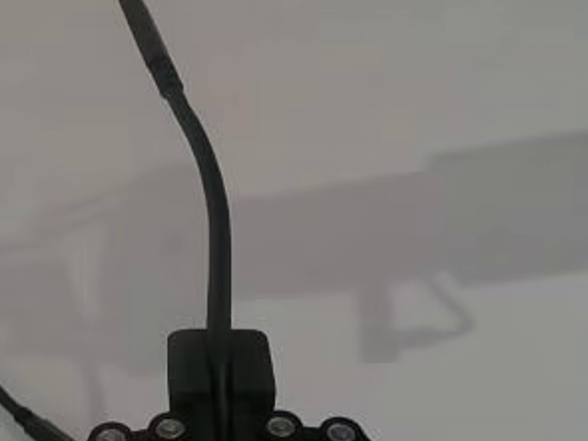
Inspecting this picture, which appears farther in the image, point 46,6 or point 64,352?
point 46,6

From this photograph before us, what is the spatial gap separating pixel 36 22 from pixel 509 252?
0.972 feet

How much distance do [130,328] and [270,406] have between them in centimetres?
14.6

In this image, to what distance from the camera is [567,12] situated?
0.44 m

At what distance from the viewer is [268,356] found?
0.529 feet

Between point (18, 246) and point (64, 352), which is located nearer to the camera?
point (64, 352)

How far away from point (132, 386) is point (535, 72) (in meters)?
0.25

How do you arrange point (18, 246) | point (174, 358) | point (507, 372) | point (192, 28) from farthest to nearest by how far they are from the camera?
1. point (192, 28)
2. point (18, 246)
3. point (507, 372)
4. point (174, 358)

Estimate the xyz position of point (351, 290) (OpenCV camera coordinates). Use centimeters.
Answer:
(2.1, 2.7, 30.2)

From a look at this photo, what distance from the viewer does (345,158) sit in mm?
356

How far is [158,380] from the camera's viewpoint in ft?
0.90

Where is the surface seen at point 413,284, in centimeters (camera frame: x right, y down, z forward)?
(4.5, 2.5, 30.5)

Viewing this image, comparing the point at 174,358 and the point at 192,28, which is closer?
the point at 174,358

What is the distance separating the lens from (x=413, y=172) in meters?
0.35

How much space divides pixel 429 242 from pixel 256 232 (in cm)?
6.9

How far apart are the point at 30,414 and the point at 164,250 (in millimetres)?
88

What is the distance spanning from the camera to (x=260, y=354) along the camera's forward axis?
0.528 ft

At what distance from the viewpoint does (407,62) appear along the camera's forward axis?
41.0 cm

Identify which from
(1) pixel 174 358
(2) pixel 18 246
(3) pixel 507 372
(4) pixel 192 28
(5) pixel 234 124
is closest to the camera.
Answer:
(1) pixel 174 358

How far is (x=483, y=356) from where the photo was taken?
0.28 metres

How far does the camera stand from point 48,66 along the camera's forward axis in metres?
0.42

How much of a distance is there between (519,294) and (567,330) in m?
0.02

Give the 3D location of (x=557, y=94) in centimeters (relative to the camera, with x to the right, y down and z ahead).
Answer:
(12.1, -5.8, 38.9)
